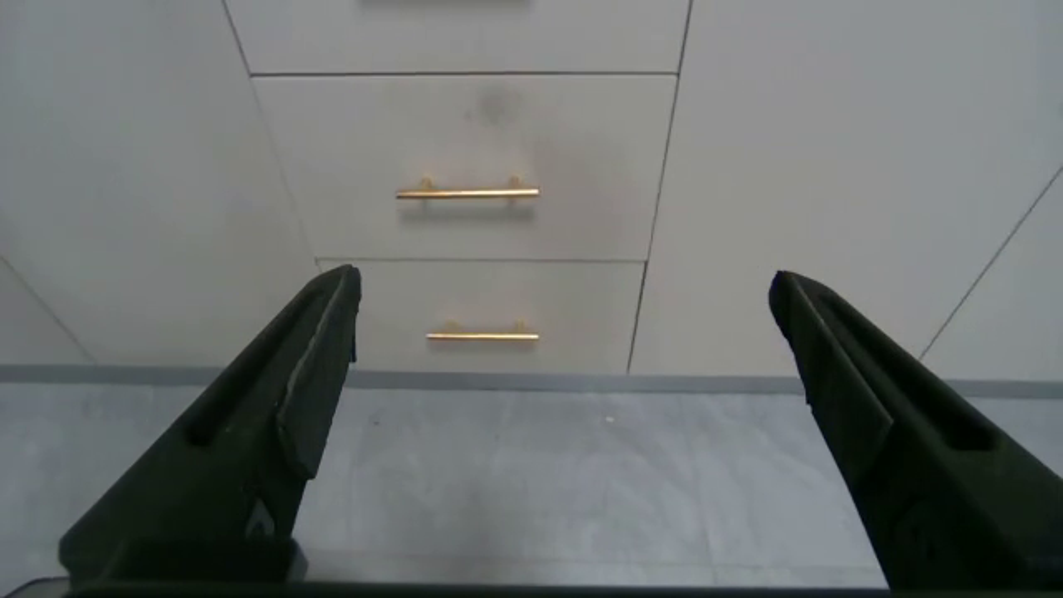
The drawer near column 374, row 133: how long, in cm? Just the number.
38.1
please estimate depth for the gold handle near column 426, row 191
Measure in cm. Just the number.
54.6
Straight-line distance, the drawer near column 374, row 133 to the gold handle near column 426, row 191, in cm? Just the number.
7.2
